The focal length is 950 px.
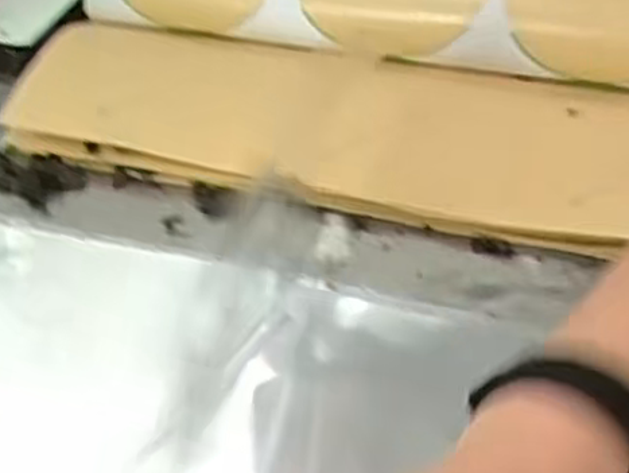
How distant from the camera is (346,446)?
522 mm

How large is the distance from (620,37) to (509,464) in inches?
20.41

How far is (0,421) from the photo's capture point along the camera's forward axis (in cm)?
51.7

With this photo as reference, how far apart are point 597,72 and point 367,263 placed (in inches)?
10.03

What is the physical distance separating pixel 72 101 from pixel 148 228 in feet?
0.406

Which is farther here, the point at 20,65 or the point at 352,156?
the point at 20,65

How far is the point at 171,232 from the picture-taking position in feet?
2.064

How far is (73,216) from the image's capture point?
0.646 meters

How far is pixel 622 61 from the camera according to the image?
722mm

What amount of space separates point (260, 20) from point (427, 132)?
0.562 feet

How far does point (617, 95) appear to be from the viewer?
715mm

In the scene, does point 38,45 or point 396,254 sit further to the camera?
point 38,45

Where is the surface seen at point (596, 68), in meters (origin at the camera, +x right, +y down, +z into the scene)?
(0.212, -0.127, 0.723)

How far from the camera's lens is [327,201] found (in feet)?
2.101

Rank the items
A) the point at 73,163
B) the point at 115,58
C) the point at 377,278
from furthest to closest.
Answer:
the point at 115,58 → the point at 73,163 → the point at 377,278

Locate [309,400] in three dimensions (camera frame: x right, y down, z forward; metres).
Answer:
(-0.003, 0.092, 0.531)

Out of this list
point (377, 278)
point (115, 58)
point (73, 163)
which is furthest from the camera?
point (115, 58)

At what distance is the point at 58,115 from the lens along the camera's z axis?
68.0 centimetres

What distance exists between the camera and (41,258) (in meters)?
0.621

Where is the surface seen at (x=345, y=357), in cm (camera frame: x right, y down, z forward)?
(1.8, 7.0, 54.6)

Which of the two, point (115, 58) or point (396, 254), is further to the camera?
point (115, 58)

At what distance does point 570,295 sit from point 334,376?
0.161 m

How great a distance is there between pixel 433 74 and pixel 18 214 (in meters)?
0.324
